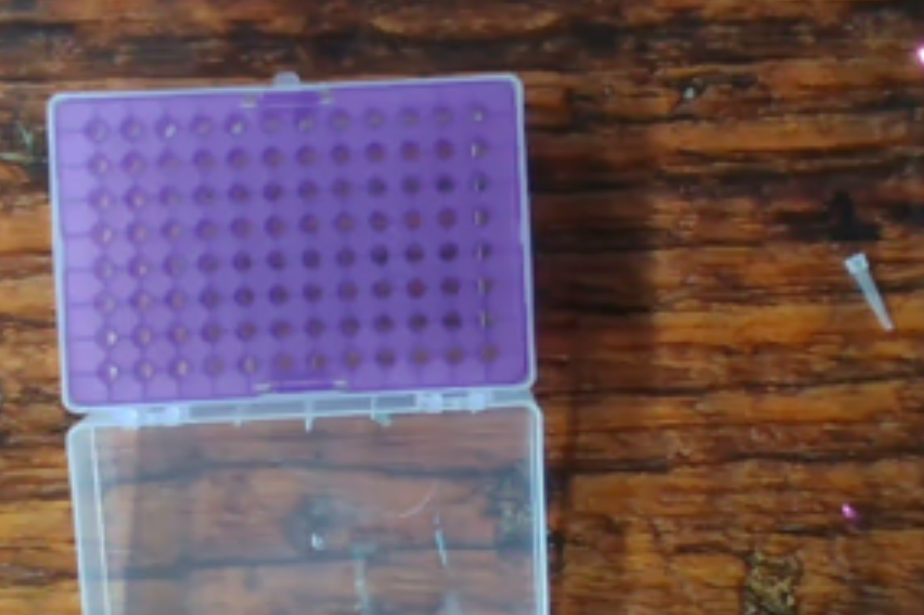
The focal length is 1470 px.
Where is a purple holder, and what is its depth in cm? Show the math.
Position in the image: (291, 216)
Opposite edges: (55, 253), (530, 230)
Span in the image = sqrt((530 - 55)**2 + (253 - 230)**2) = 476 px
True span ~ 12.2 cm
Distance from the camera = focal length * true span / span in the image = 1470 * 12.2 / 476 = 37.7 cm
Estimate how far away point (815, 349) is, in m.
0.427
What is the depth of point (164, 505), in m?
0.421
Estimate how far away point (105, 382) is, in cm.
37.8
